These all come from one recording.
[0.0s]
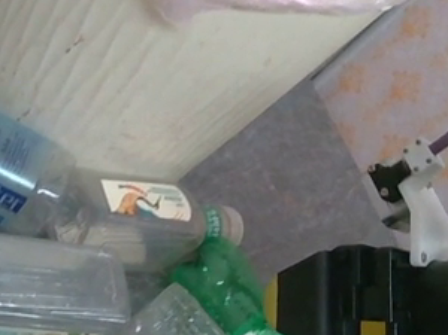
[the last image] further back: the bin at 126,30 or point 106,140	point 106,140
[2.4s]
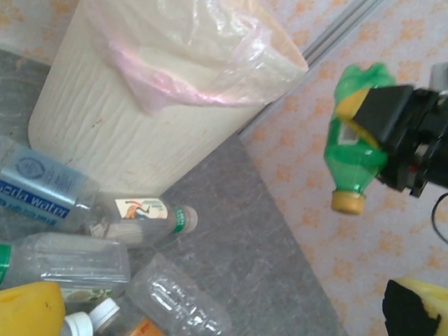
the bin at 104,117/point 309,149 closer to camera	bin at 104,117
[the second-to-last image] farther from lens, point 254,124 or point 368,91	point 368,91
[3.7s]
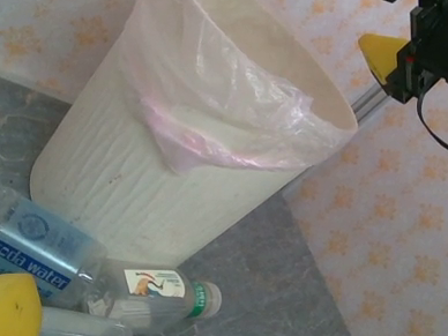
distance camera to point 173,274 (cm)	50.8
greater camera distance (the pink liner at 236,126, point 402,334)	point 402,334
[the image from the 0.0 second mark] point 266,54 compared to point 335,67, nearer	point 266,54
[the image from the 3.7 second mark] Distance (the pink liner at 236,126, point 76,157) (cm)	18.4
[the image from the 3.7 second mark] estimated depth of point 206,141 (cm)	38.4
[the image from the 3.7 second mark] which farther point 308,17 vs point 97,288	point 308,17
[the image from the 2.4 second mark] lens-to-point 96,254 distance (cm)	32.4
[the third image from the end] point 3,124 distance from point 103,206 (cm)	8.1
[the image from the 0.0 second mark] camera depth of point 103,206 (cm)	37.5
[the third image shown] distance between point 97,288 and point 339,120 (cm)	30.8
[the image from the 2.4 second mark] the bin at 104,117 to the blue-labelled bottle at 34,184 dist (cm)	9.8
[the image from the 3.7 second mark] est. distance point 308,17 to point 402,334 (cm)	57.6
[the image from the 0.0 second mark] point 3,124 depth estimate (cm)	36.4
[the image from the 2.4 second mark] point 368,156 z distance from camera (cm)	31.5
